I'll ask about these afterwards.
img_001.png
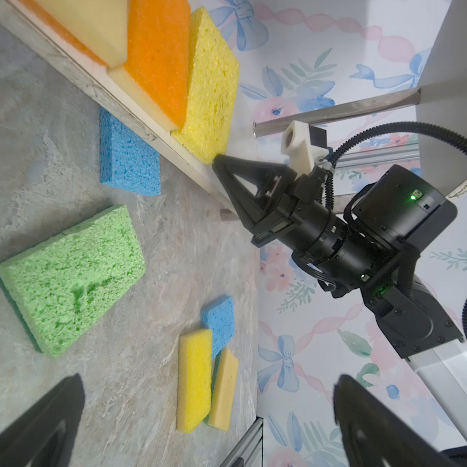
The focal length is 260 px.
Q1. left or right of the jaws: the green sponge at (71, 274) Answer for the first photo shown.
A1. left

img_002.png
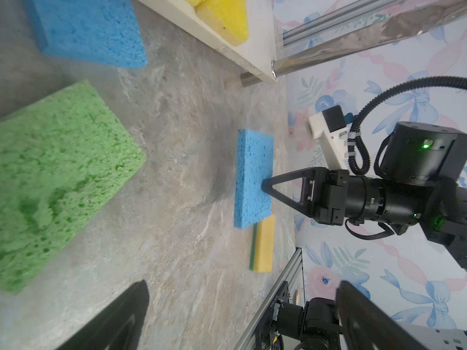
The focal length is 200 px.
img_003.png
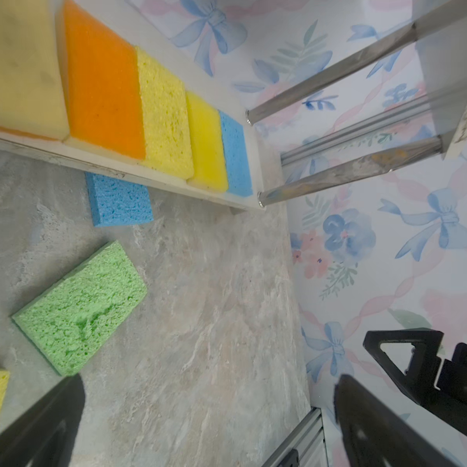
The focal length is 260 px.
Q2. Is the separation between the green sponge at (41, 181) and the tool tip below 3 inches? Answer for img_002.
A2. no

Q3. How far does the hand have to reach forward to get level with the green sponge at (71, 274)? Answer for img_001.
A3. 4 inches

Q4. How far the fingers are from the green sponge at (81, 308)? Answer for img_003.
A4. 8 inches

